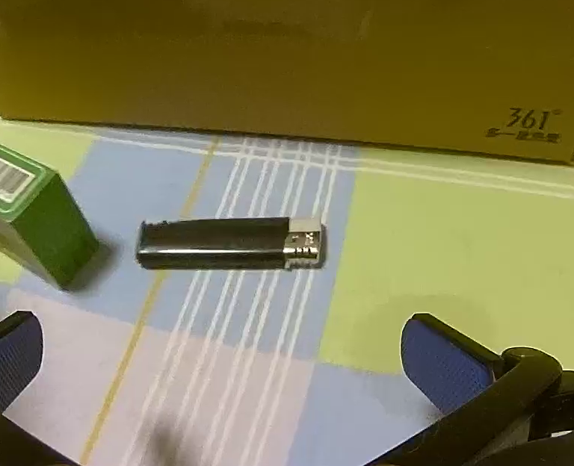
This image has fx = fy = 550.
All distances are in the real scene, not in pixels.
Can you estimate how far the point at (x=220, y=80) is from the point at (x=190, y=164)? Round it. Reply in plain English.
Answer: The estimated distance from the point at (x=220, y=80) to the point at (x=190, y=164) is 0.05 metres.
So how far away from us is the point at (x=250, y=456) in this picture? Round it. Reply in plain English.
Answer: The photo places the point at (x=250, y=456) at a depth of 0.20 metres.
How far from the camera would you say the point at (x=190, y=164) is? Round it. Reply in plain English.
Answer: The z-distance from the camera to the point at (x=190, y=164) is 0.28 metres.
Which object, the point at (x=304, y=437) or the point at (x=220, y=80), has more distance to the camera? Reply in plain English.
Answer: Seen from the camera, of the point at (x=304, y=437) and the point at (x=220, y=80) the further one is the point at (x=220, y=80).
